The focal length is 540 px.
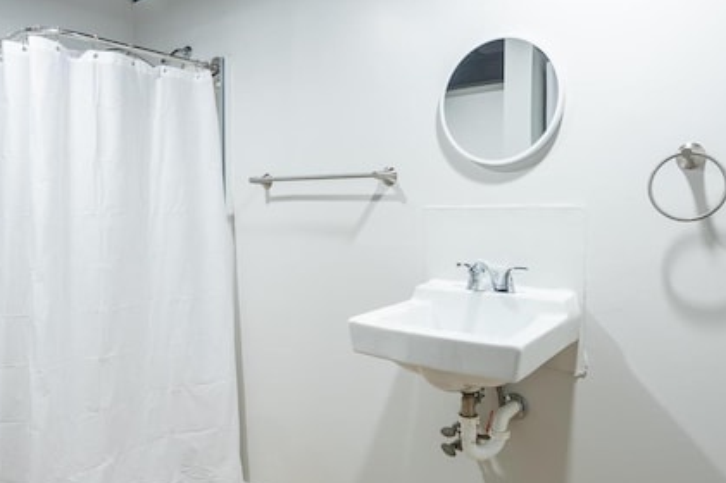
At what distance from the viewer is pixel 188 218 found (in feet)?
6.95

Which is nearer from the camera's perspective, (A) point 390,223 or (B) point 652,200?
(B) point 652,200

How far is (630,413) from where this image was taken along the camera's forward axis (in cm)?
139

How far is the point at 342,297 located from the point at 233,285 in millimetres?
578

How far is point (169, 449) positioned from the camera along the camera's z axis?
208 cm

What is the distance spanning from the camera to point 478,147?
5.18ft

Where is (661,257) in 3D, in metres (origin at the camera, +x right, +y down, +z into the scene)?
(0.75, 0.04, 1.32)

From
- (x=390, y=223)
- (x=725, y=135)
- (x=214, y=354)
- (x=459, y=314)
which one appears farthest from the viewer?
(x=214, y=354)

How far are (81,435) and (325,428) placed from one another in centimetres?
82

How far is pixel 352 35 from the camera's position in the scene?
6.01 ft

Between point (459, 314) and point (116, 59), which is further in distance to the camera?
point (116, 59)

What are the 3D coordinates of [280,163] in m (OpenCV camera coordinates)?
(-0.32, -0.30, 2.07)

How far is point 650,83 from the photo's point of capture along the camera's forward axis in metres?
1.32

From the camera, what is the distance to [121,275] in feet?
6.35

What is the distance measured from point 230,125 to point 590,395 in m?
1.67

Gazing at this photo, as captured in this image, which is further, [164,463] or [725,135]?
[164,463]

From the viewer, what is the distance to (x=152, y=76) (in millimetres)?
2023

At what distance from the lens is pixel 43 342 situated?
1.72m

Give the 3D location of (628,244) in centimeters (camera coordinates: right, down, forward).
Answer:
(69, 1, 137)

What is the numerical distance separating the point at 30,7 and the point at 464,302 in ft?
7.24

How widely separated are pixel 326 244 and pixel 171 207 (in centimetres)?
63

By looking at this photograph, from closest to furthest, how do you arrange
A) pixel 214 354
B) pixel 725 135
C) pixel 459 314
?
1. pixel 725 135
2. pixel 459 314
3. pixel 214 354

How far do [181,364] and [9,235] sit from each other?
2.49ft
